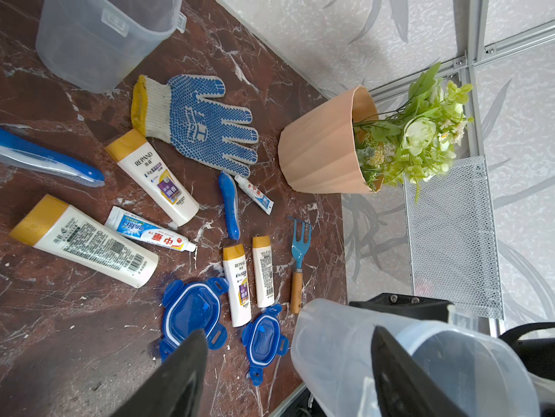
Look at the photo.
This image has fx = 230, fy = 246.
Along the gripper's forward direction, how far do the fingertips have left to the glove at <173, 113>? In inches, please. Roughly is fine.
11

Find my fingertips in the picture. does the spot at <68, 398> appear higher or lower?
Lower.

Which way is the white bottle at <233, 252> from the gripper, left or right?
left

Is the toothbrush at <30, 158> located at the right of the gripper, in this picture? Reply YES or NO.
NO.

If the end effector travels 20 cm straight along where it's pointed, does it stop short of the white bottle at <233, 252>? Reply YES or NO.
YES.

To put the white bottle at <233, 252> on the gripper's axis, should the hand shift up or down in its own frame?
down

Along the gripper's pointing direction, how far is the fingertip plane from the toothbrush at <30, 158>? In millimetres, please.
144

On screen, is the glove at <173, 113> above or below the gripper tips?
Above.

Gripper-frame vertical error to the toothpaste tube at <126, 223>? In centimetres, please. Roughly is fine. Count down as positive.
+5

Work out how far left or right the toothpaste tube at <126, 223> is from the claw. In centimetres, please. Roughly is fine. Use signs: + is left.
+19

